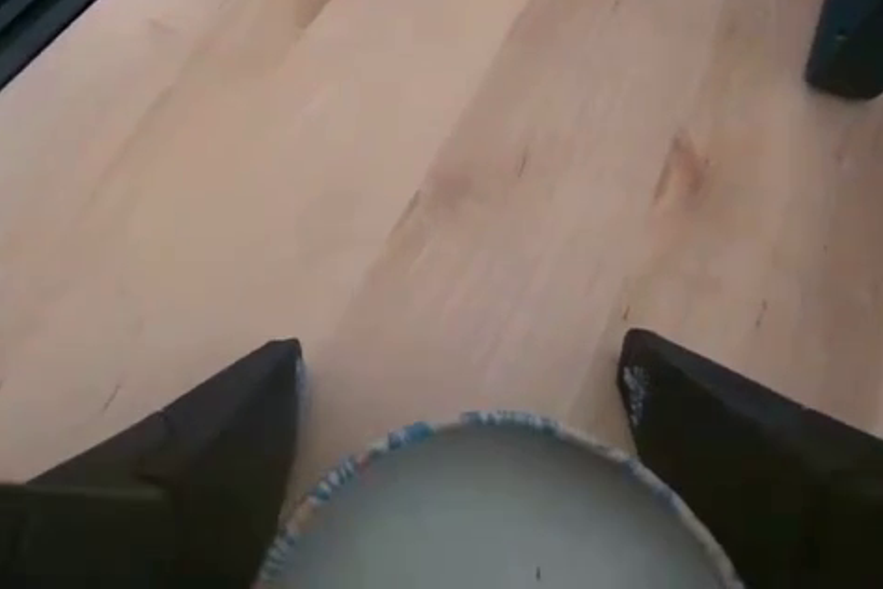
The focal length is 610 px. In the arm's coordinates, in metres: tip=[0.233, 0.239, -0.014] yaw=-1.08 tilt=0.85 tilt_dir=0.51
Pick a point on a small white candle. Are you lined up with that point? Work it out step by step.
Small white candle: at (498, 506)
Where the gripper would land if lowered straight down: (465, 360)
Error right in the picture ≈ 0.001 m
Error up in the picture ≈ -0.028 m
Picture right, in the arm's axes = (cos(yaw), sin(yaw)) = (cos(-1.08), sin(-1.08)) = (0.471, -0.882)
Picture up, in the arm's axes = (-sin(yaw), cos(yaw)) = (0.882, 0.471)
Move = error right * picture right + error up * picture up = 0.001 * (0.471, -0.882) + (-0.028) * (0.882, 0.471) = (-0.024, -0.014) m
New position = tip + move = (0.233, 0.239) + (-0.024, -0.014) = (0.209, 0.225) m
Length of the move = sqrt((-0.024)^2 + (-0.014)^2) = 0.028 m
Lined up (within 0.02 m)? 0.028 >= 0.02, so no
